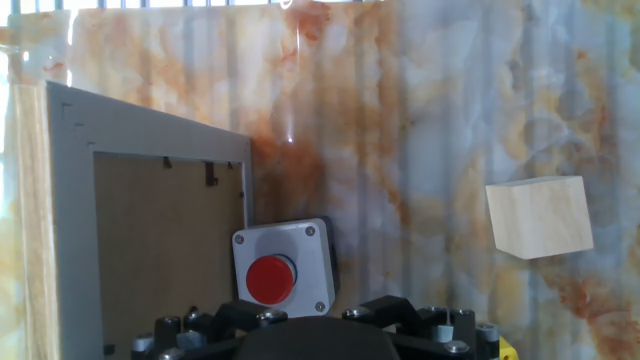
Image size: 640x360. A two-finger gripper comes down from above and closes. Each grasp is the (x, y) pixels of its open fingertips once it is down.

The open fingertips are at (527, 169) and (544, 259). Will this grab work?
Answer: Yes

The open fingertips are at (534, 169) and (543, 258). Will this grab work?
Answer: Yes

